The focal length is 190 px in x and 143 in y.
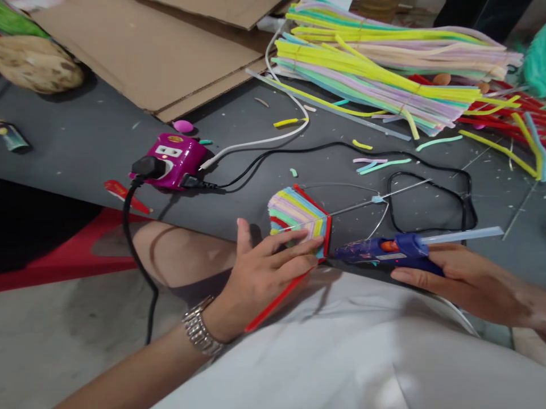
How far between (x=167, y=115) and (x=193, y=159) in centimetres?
10.7

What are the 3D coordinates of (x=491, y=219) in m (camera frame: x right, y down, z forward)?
(0.300, 0.028, 0.191)

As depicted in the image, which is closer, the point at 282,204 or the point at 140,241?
the point at 282,204

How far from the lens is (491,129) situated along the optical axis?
0.700ft

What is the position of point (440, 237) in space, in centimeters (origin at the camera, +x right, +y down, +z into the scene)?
(13.2, 3.6, 12.0)

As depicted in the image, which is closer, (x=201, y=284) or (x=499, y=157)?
(x=499, y=157)

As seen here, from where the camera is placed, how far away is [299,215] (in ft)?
0.85

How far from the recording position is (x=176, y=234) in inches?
12.83

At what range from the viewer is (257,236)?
0.28 m

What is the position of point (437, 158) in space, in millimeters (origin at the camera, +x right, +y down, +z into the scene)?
(246, -93, 228)

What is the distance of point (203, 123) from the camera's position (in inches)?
13.27

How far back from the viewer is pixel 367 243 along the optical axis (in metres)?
0.17

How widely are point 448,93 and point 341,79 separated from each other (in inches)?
5.94

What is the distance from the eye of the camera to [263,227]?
0.903 feet

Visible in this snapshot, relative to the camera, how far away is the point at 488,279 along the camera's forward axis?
0.364 ft

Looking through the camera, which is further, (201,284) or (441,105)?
(201,284)

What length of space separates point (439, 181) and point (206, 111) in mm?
398

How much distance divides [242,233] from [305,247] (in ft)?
0.27

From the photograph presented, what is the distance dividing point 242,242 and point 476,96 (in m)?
0.38

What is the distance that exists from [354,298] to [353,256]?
3.02 inches

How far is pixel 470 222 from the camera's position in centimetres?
19.8
